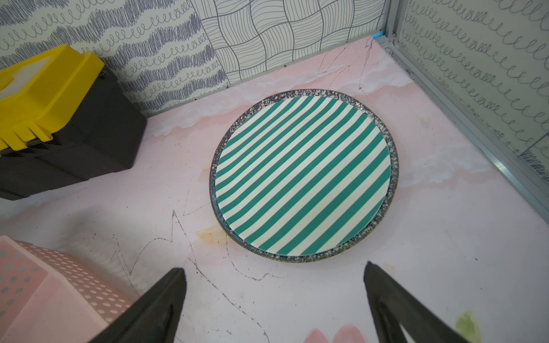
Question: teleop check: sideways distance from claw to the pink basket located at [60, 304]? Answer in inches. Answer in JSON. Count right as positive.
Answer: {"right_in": -12.5}

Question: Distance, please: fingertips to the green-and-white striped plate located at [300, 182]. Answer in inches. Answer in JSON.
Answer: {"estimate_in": 7.3}

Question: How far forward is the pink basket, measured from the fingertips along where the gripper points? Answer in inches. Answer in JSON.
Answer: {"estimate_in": 4.2}

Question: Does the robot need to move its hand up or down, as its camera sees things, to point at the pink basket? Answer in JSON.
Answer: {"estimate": "down"}

